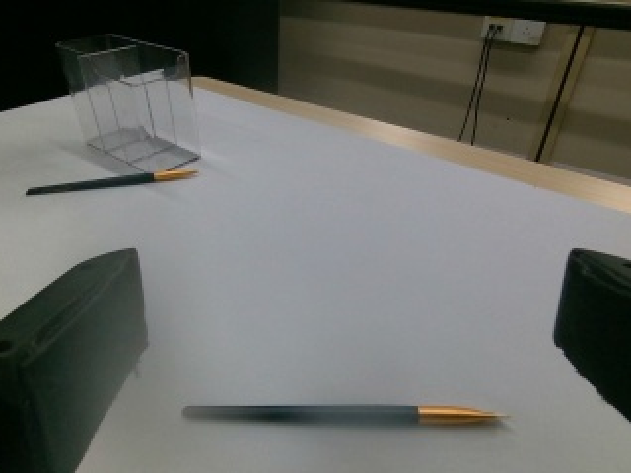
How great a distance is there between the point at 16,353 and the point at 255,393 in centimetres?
17.1

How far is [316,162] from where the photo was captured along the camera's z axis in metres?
0.423

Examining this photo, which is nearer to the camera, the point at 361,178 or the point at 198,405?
the point at 198,405

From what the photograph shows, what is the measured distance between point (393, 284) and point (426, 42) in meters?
1.379

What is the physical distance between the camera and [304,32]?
65.15 inches

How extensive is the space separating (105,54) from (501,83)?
130.5 cm

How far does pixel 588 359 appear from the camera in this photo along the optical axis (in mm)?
81

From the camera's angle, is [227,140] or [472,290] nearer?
[472,290]

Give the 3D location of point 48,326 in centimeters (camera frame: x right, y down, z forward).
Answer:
(-3.8, 1.3, 6.0)

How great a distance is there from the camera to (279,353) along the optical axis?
232mm

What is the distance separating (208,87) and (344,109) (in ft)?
3.724

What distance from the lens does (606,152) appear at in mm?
1333

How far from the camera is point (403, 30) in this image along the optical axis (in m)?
1.456

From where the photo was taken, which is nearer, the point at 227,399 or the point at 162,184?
the point at 227,399

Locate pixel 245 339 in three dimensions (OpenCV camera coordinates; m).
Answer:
(-0.039, 0.058, 0.239)

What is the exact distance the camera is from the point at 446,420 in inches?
7.83

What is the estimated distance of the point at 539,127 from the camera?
4.544 ft
